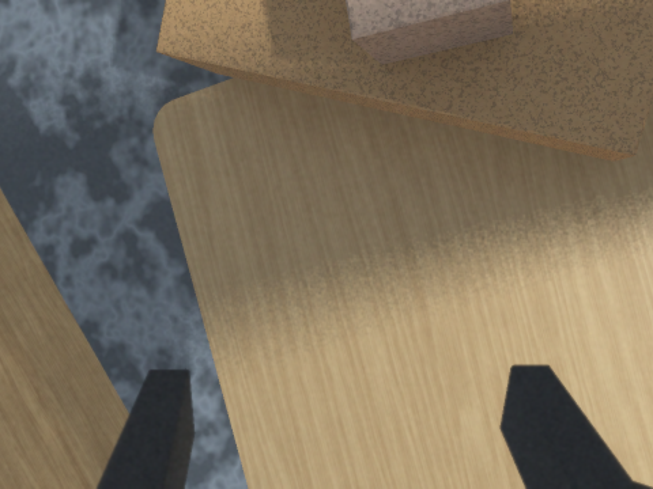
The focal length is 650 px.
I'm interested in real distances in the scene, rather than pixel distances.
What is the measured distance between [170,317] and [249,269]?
2.02 inches

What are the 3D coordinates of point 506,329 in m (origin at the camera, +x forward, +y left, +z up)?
(0.285, -0.079, -0.037)

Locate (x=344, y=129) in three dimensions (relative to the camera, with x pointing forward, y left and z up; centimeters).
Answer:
(29.8, -0.8, 5.3)

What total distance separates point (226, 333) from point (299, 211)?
0.239 feet

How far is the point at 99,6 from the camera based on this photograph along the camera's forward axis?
0.329 meters

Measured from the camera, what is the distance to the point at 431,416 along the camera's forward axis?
0.977 feet

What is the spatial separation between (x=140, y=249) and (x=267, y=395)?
9.9cm

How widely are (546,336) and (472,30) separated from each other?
0.139 metres

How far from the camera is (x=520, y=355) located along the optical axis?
28.4 centimetres

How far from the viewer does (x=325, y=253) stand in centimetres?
30.6

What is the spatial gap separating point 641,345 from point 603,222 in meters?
0.054

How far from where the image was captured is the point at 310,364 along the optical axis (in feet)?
1.026

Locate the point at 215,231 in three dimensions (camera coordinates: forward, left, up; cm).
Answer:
(32.1, 5.5, 0.6)

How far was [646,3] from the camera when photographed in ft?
0.682

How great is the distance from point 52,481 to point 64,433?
0.102 metres

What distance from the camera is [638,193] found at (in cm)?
26.5

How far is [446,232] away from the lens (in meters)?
0.288

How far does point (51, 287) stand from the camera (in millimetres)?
1201
